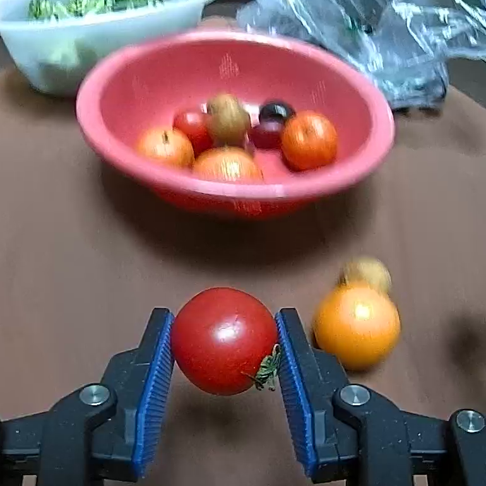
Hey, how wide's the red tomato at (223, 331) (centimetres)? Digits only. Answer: 3.0
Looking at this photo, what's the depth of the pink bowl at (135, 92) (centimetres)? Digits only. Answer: 26.5
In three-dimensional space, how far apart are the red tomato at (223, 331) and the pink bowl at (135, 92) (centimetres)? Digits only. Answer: 21.3
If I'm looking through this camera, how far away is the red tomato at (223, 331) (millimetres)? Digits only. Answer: 103
